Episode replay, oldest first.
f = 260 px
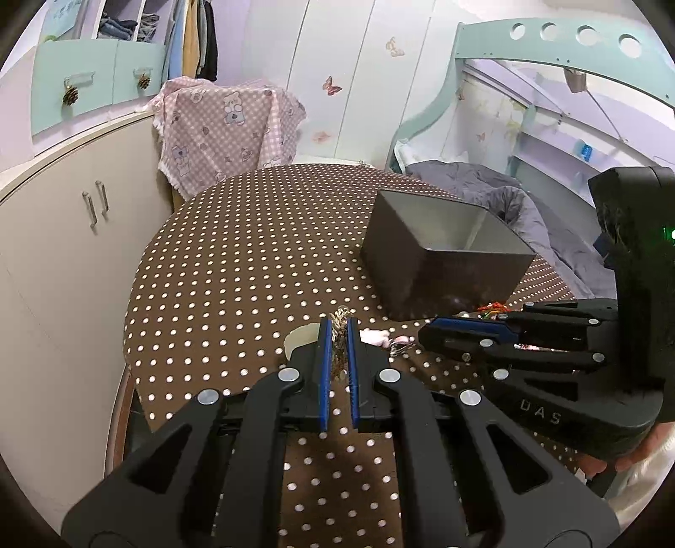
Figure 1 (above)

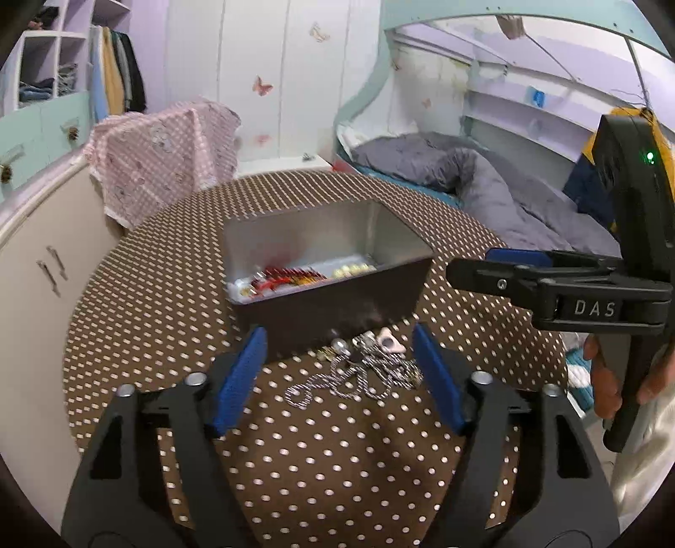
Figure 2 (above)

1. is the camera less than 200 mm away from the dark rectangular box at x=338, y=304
Yes.
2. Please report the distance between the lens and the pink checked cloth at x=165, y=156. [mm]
737
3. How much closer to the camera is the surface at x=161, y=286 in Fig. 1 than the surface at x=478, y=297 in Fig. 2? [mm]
71
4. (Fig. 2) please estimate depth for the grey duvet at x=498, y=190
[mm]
816
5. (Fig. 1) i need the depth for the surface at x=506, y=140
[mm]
1661
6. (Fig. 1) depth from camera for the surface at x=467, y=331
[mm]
130
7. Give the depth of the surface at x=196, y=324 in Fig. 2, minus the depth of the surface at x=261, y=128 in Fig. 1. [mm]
-641
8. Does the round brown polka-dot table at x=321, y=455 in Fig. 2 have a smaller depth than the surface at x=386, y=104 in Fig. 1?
Yes.
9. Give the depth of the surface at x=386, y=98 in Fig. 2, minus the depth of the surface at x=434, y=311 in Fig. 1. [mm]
1350
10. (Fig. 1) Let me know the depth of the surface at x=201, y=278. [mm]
183
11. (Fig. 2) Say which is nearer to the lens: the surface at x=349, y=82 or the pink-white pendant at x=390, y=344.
pink-white pendant at x=390, y=344
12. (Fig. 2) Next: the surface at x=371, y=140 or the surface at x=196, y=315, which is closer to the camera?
surface at x=196, y=315
